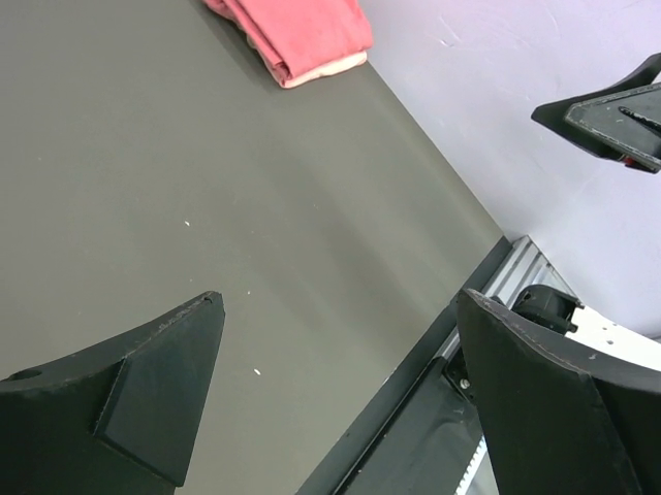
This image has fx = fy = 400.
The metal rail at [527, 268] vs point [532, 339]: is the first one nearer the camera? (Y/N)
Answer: N.
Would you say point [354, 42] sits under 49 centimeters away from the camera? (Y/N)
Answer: N.
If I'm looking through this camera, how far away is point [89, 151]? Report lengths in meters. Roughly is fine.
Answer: Approx. 0.44 meters.
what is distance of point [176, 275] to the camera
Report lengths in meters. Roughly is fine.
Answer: Approx. 0.44 meters.
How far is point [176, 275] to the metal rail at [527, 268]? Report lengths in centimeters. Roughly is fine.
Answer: Approx. 65 centimeters.
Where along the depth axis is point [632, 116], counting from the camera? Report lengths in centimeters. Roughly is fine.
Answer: Approx. 29 centimeters.
